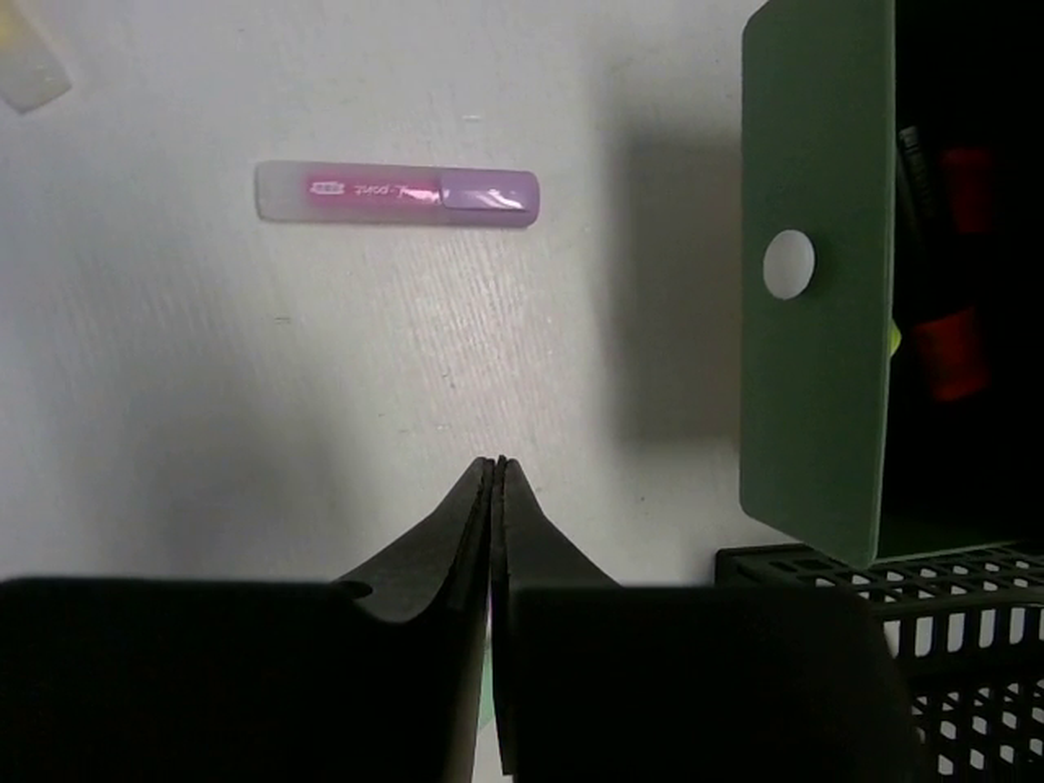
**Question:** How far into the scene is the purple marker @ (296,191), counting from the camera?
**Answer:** Around 26.3 cm.

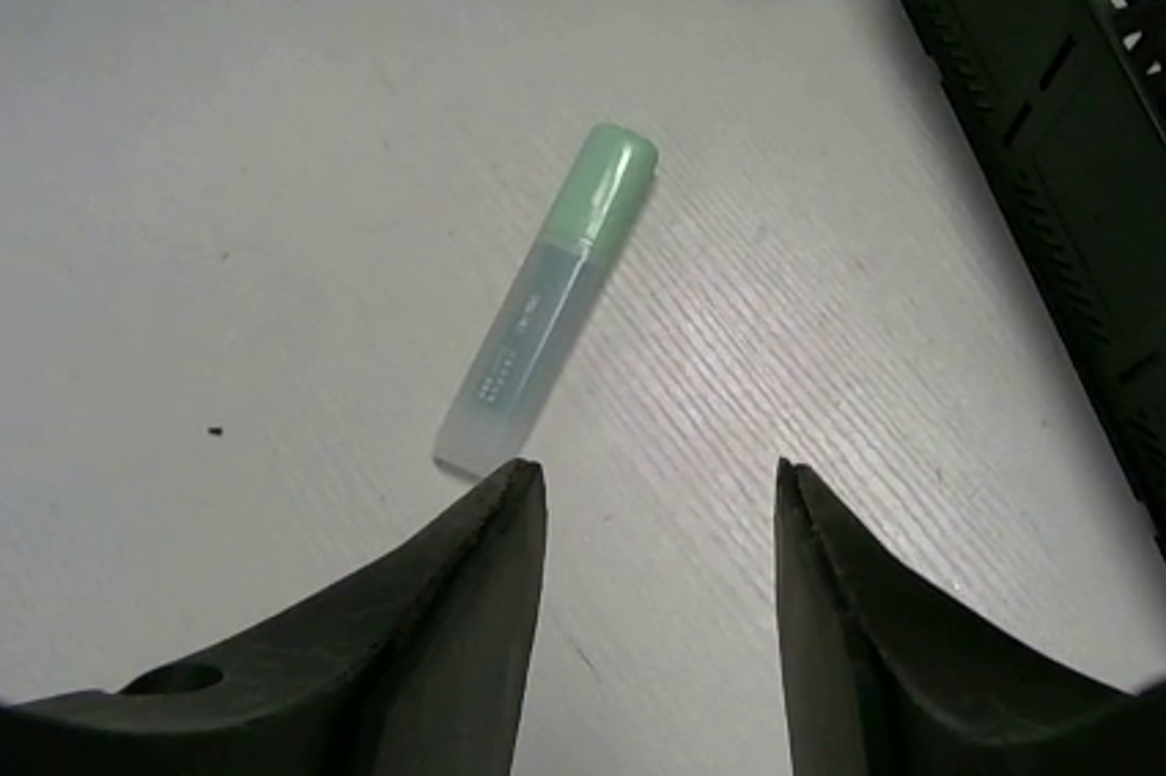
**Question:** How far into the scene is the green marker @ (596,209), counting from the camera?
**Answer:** Around 33.6 cm.

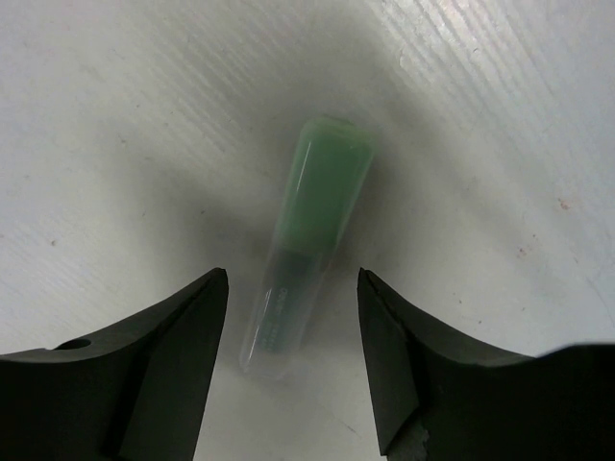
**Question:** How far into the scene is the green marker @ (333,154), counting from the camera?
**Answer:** Around 11.8 cm.

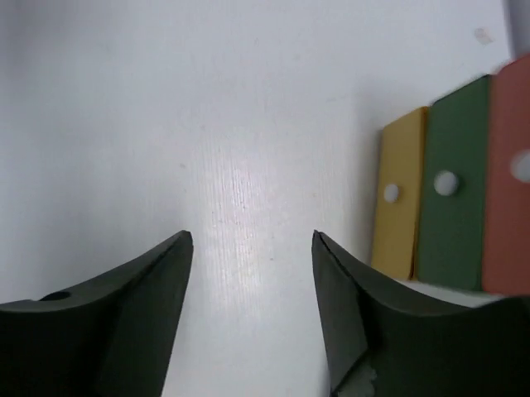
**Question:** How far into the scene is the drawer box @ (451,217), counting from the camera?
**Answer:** Around 27.9 cm.

